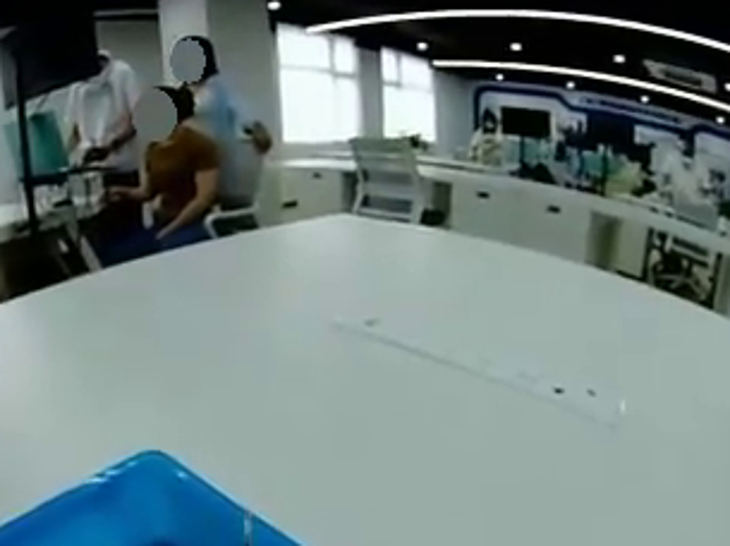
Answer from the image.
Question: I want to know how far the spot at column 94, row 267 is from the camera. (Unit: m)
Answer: 2.00 metres.

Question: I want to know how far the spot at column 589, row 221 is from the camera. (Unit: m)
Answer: 2.36 metres.

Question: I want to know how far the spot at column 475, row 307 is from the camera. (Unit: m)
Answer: 0.59 metres.

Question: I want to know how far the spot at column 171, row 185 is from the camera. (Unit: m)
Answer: 2.12 metres.

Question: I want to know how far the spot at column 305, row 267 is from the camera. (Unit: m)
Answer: 0.73 metres.

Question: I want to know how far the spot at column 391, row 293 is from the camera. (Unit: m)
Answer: 0.62 metres.

